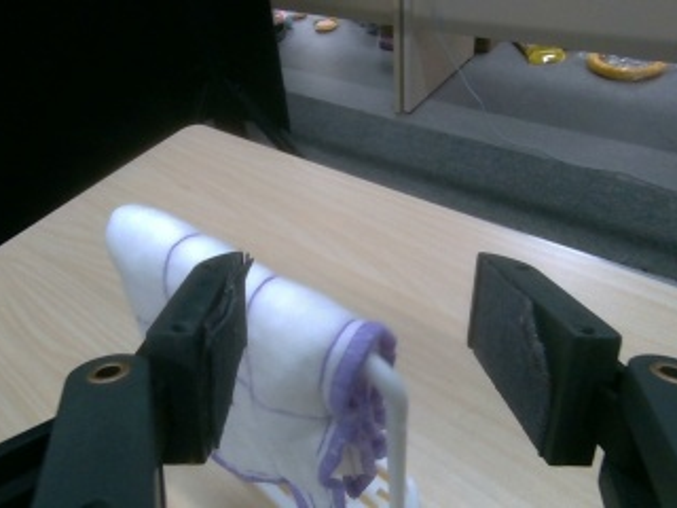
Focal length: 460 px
camera range to the surface at column 60, row 267	19 inches
range the cloth at column 293, row 339 to the surface at column 168, row 202	17 inches
the surface at column 166, row 117–the surface at column 238, row 113 distance	10 inches
estimated depth of the surface at column 434, row 113	70 inches
point-to-point distance the surface at column 178, row 398–the surface at column 407, row 89	71 inches
nearer item, the cloth at column 293, row 339 vs the surface at column 407, row 89	The cloth at column 293, row 339
